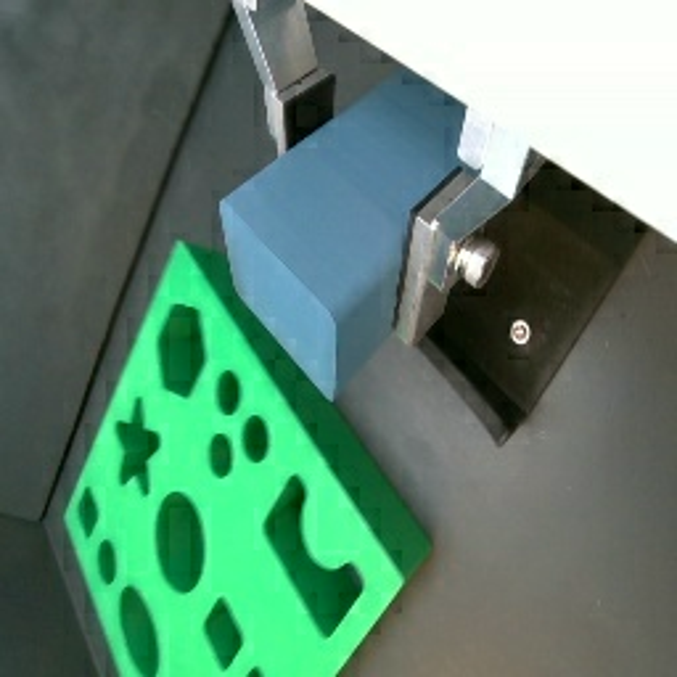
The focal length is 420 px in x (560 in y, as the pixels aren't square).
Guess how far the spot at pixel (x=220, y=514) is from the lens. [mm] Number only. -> 272
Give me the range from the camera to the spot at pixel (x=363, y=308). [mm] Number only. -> 114
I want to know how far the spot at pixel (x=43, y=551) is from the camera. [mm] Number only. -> 463
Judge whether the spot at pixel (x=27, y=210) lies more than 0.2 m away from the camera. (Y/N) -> Y
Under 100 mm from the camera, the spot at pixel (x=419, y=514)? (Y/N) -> N
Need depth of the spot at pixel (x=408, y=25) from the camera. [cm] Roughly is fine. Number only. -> 8
